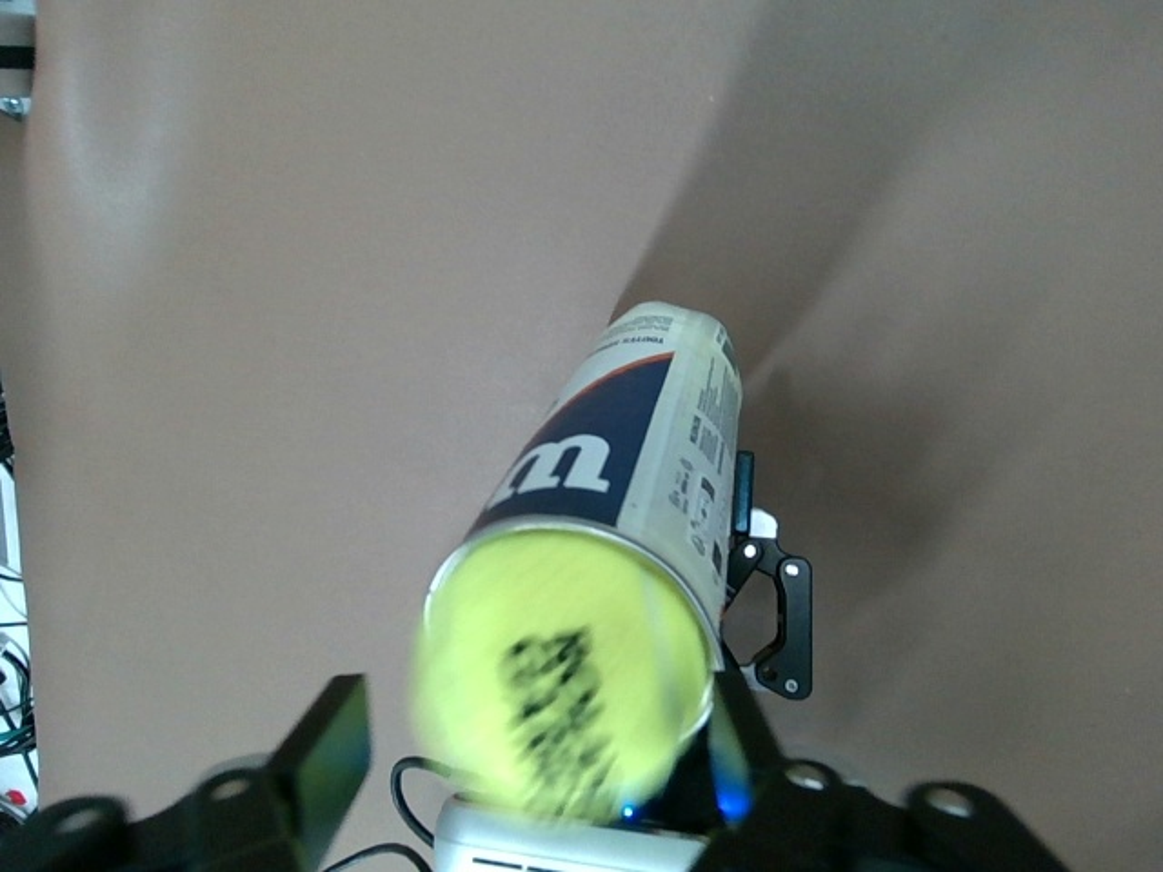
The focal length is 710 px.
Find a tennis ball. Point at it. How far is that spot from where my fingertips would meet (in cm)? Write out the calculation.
Where the fingertips would meet: pixel (539, 694), depth: about 16.4 cm
Tennis ball: pixel (564, 663), depth: about 13.2 cm
Ahead = object depth - fingertip depth = 13.2 - 16.4 = -3.2 cm
Right of the fingertips: about 0.7 cm
Down from the fingertips: about -1.8 cm
Total distance = sqrt(ahead^2 + right^2 + down^2) = sqrt((-3.2)^2 + 0.7^2 + (-1.8)^2) = 3.7 cm
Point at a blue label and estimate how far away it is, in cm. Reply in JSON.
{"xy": [575, 467], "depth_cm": 15.8}
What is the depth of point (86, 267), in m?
0.397
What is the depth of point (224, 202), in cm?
36.1
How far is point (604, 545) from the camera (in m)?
0.133
